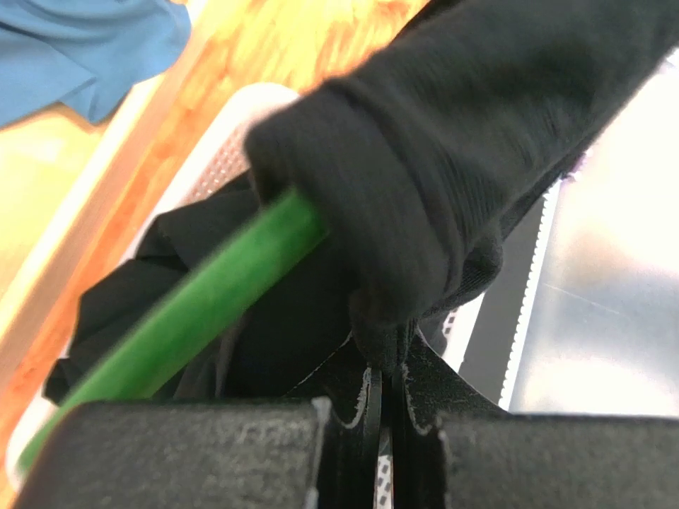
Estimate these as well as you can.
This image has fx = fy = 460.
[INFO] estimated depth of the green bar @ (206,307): 8.7 centimetres
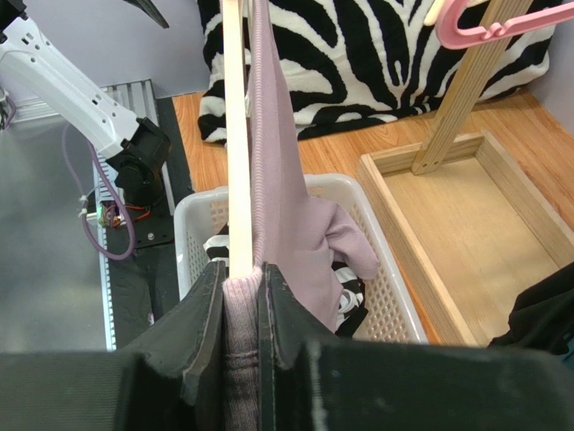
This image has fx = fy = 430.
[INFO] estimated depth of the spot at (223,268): 13.5 centimetres
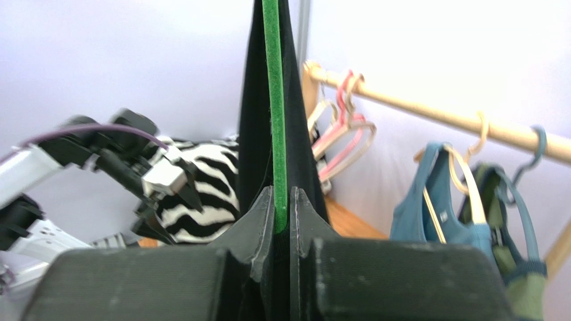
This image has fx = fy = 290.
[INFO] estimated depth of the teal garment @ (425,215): 55.3 centimetres
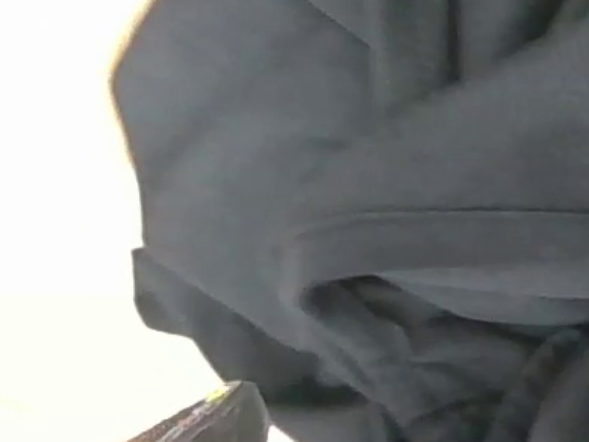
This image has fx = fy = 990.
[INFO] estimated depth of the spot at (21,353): 44.8 centimetres
